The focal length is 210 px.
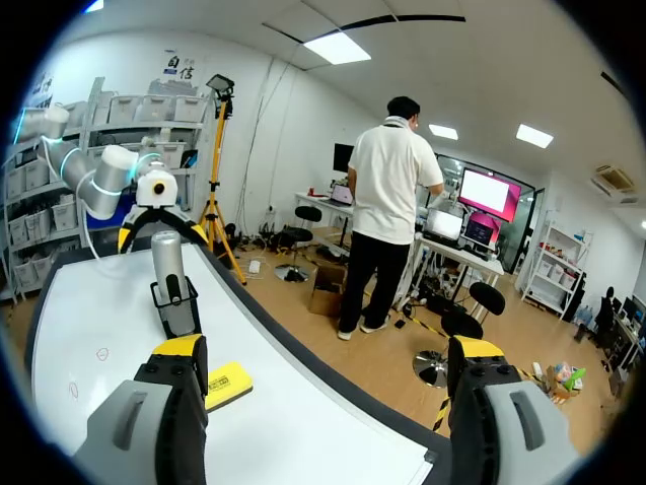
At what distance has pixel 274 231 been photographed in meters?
3.25

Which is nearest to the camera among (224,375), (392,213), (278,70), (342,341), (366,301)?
(224,375)

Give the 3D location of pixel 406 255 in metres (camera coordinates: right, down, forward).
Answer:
(0.495, 0.074, 1.207)

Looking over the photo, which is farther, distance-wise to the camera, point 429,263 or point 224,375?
point 429,263

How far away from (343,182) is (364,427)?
100.71 inches

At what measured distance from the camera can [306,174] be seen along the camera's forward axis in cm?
336.4

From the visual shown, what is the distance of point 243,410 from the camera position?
216mm

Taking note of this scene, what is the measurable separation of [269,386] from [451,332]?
115.1cm

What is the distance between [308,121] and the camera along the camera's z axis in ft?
9.89

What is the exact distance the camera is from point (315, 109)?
3005mm

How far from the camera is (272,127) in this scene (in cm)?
261.5

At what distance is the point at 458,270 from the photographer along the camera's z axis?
9.778 feet

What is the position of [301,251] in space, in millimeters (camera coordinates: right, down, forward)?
(-285, 115, 2858)

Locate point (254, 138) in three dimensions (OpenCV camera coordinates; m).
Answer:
(-0.916, -1.377, 2.494)

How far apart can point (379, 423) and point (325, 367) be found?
14.2cm

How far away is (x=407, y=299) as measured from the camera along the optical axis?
1.90 meters

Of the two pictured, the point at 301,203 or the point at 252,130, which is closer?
the point at 252,130

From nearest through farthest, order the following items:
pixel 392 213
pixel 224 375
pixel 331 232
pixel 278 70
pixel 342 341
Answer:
pixel 224 375, pixel 392 213, pixel 342 341, pixel 278 70, pixel 331 232

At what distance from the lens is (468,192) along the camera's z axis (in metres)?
1.65

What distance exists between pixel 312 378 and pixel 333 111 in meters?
3.91

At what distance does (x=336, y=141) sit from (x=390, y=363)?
11.690 feet

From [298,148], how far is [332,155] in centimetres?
79.1

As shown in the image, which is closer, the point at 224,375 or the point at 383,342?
the point at 224,375
